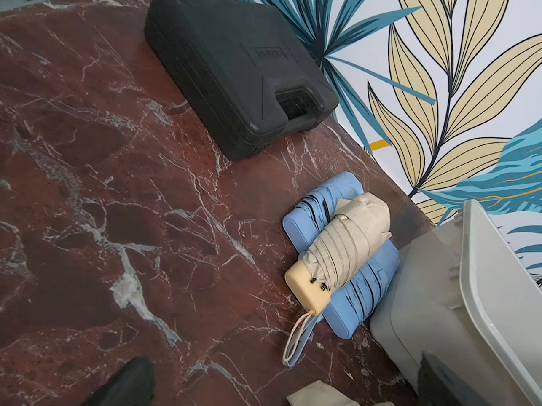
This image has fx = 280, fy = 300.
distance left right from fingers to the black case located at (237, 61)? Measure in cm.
From here, 5.2 centimetres to the left.
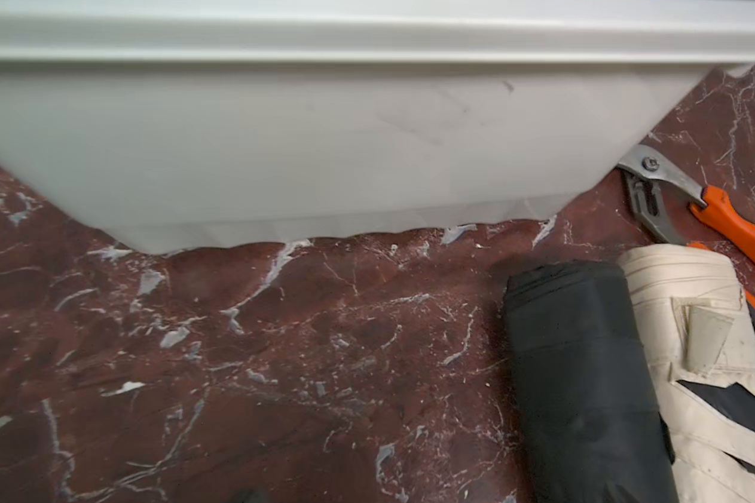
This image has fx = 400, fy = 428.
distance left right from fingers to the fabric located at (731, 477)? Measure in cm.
From here, 13.7 centimetres to the right.
